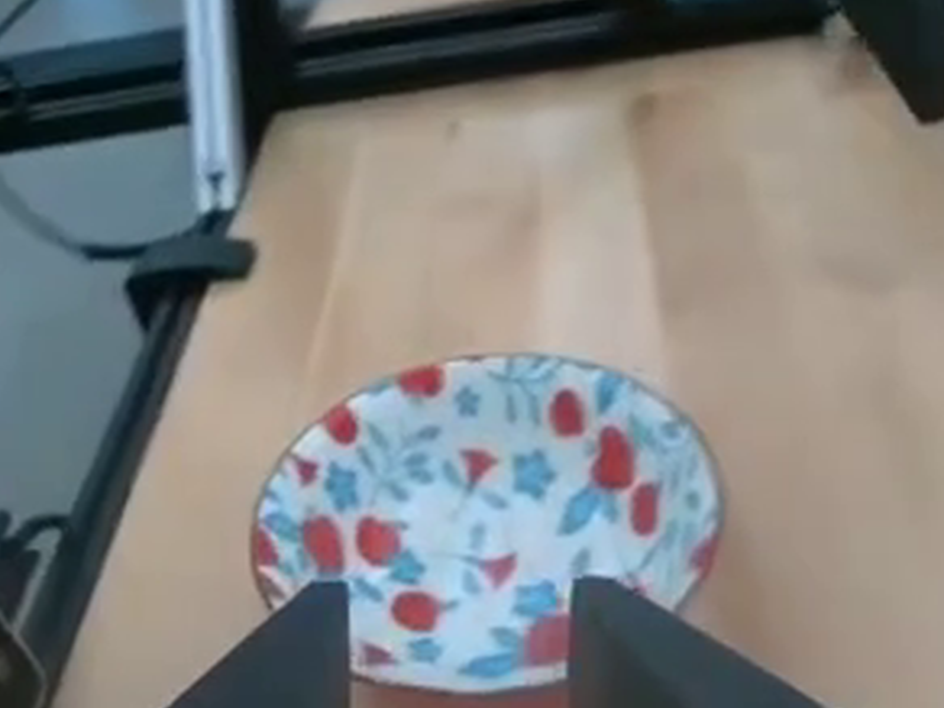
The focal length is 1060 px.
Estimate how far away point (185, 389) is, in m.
0.43
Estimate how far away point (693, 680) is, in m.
0.08
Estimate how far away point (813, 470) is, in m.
0.33
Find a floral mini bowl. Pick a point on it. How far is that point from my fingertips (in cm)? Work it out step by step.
Where the fingertips would meet: at (466, 623), depth ≈ 10.9 cm
Floral mini bowl: at (499, 473), depth ≈ 32.2 cm
Forward = object depth − fingertip depth = 32.2 − 10.9 = 21.3 cm
Right of the fingertips ≈ 3.1 cm
Down from the fingertips ≈ -0.9 cm
Distance = √(forward² + right² + down²) = √(21.3² + 3.1² + (-0.9)²) = 21.5 cm
